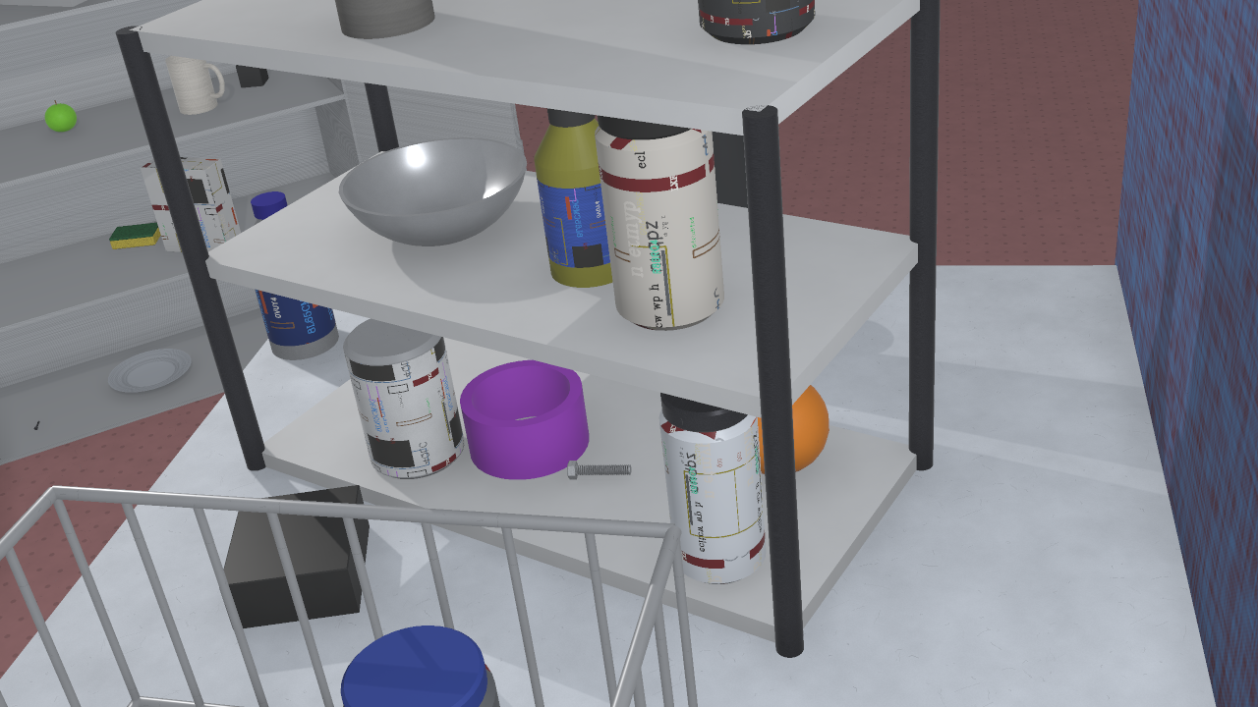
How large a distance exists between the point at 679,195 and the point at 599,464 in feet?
0.94

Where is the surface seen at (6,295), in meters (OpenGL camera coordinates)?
(-1.292, 0.121, -2.853)

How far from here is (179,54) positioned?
2.986ft

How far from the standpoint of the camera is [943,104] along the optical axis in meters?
3.99

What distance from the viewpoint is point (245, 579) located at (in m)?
0.92

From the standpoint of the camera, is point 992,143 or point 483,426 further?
point 992,143

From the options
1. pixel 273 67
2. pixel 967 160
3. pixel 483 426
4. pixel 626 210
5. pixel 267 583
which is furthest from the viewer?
pixel 967 160

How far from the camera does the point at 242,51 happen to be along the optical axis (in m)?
0.88

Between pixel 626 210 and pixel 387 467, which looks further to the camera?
pixel 387 467

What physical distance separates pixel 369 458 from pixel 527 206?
0.23 metres

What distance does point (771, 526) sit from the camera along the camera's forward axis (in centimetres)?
81.5

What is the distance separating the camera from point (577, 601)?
93.1 cm

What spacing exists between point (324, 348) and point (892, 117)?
2.96 metres

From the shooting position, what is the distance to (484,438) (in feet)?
3.36

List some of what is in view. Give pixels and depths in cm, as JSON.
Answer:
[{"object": "bolt", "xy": [596, 469], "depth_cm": 102.1}]

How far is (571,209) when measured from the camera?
0.89 m

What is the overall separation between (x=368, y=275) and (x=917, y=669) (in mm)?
454

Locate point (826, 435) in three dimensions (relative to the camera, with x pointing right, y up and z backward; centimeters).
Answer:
(14.1, -5.9, -98.4)
